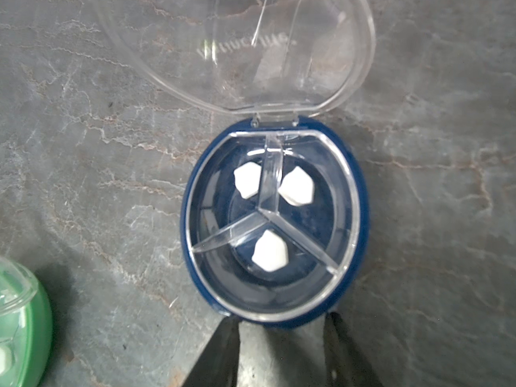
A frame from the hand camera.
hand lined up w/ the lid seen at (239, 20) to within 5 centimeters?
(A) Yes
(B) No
(B)

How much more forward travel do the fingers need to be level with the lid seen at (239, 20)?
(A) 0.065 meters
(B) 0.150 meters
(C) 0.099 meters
(C)

